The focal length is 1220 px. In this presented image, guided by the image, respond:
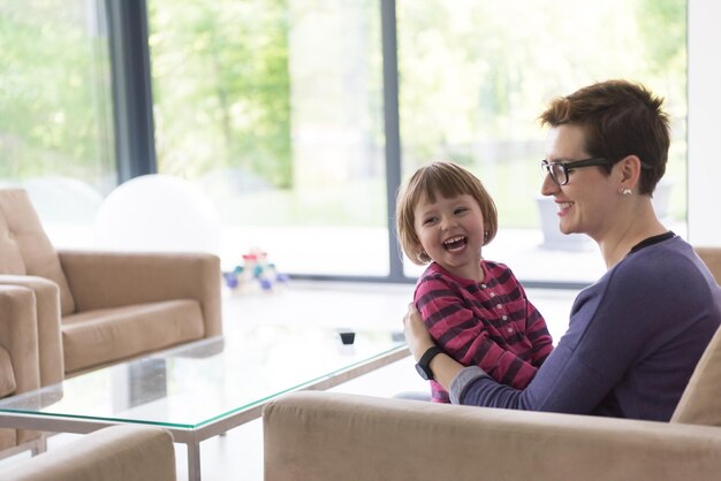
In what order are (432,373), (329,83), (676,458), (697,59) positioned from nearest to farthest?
(676,458) < (432,373) < (697,59) < (329,83)

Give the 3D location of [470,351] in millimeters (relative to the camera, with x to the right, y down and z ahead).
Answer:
(195, 197, 2154)

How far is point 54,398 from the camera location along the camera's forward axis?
3281mm

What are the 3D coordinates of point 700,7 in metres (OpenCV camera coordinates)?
(1.61, -1.10, 5.74)

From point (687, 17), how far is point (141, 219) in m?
2.93

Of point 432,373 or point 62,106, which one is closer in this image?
point 432,373

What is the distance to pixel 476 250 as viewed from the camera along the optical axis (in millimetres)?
2416

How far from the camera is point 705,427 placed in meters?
1.74

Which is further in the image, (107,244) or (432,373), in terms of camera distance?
(107,244)

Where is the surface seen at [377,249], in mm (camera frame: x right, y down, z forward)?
(98, 51, 7148)

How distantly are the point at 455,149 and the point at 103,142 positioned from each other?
2175 mm

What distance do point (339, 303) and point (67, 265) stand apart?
83.4 inches

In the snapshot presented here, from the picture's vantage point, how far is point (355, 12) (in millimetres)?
6895

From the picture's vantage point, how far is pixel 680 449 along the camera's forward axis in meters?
1.67

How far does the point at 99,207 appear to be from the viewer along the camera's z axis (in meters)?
7.12

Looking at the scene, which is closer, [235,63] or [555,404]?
[555,404]

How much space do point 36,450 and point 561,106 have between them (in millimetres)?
2220

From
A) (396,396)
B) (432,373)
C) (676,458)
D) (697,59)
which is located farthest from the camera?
(697,59)

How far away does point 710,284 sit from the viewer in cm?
189

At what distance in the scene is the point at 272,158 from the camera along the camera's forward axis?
7.31 m

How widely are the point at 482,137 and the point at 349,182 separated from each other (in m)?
0.87

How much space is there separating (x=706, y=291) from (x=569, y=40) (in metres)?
4.65

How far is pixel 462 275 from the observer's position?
2402mm
